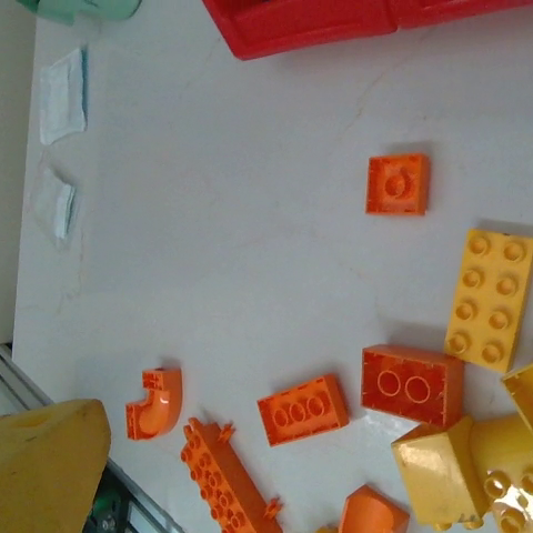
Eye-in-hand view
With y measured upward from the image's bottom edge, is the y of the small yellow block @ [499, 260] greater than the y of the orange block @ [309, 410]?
yes
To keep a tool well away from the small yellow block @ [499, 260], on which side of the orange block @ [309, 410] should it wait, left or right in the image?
left
